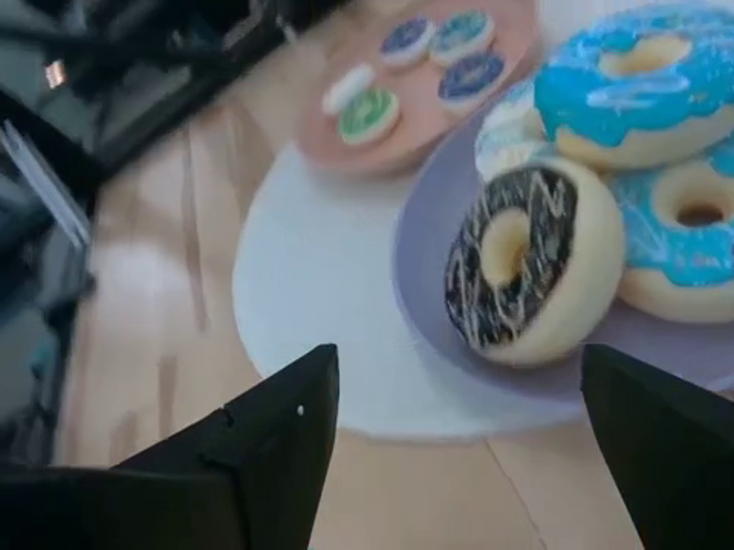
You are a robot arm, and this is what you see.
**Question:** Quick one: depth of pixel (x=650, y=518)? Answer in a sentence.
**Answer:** The z-distance from the camera to pixel (x=650, y=518) is 0.078 m.

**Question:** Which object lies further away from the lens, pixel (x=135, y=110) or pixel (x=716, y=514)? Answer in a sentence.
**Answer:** Between pixel (x=135, y=110) and pixel (x=716, y=514), the one lying at greater depth is pixel (x=135, y=110).

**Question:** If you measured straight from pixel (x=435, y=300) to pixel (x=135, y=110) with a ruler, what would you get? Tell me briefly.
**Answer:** Straight-line distance, pixel (x=435, y=300) to pixel (x=135, y=110): 0.606 m.

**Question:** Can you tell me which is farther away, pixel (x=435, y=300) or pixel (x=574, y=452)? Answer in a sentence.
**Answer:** Looking at pixel (x=435, y=300) and pixel (x=574, y=452), the one further back is pixel (x=435, y=300).

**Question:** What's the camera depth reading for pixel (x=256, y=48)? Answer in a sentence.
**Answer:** In camera coordinates, pixel (x=256, y=48) has a depth of 0.599 m.

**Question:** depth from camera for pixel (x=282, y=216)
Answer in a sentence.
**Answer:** In this image, the depth of pixel (x=282, y=216) is roughly 0.373 m.

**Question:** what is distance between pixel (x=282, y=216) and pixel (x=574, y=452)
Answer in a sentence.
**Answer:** The distance from pixel (x=282, y=216) to pixel (x=574, y=452) is 0.265 m.

